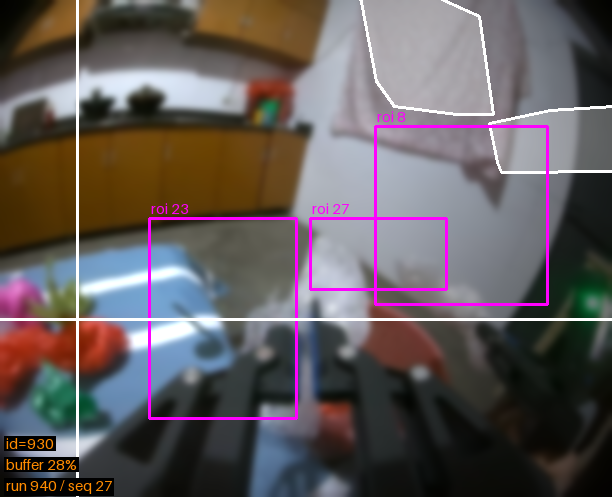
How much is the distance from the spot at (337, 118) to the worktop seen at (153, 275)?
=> roughly 1.66 meters
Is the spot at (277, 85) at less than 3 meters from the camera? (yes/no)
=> yes
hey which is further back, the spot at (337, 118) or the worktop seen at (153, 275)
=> the spot at (337, 118)
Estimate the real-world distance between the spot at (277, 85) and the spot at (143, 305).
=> roughly 2.18 meters
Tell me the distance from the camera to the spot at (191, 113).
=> roughly 1.58 meters
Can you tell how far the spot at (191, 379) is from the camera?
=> roughly 0.06 meters
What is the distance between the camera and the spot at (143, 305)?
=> roughly 0.28 meters
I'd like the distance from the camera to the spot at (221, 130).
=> roughly 1.37 meters
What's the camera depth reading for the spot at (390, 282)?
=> roughly 1.49 meters
